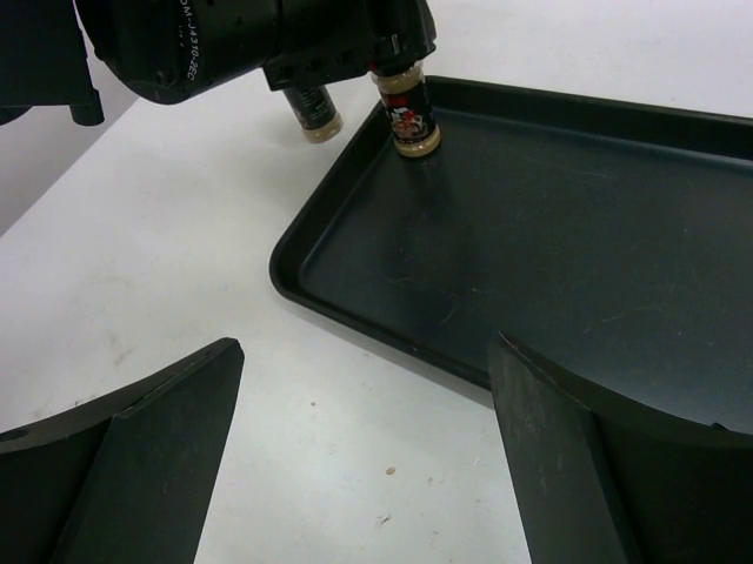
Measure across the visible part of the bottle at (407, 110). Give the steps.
Actual size ≈ 3.4 cm
Opposite edges: (387, 116), (429, 104)
Size in the image = √((429 - 387)² + (116 - 104)²) = 44 px
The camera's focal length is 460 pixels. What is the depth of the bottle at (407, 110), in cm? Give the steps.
Distance = focal length × actual size / size in the image = 460 × 3.4 / 44 = 35.5 cm
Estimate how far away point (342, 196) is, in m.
0.396
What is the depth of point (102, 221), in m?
0.485
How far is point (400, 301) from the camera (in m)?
0.335
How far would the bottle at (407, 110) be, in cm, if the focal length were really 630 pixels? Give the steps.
Distance = focal length × actual size / size in the image = 630 × 3.4 / 44 = 48.7 cm
